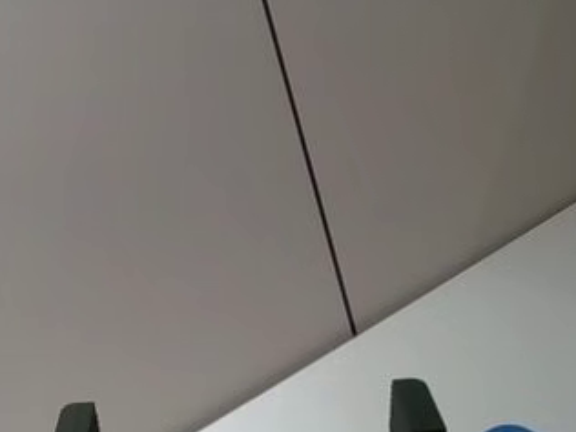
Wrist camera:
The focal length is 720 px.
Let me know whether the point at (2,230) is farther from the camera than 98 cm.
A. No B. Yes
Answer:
A
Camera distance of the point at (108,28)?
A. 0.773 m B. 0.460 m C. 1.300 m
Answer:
B
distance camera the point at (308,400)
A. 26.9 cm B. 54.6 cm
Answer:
B
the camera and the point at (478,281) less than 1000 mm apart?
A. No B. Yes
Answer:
B
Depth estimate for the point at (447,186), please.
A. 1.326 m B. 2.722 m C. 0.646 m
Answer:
C
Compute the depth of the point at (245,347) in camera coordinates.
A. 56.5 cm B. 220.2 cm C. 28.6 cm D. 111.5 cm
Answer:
A
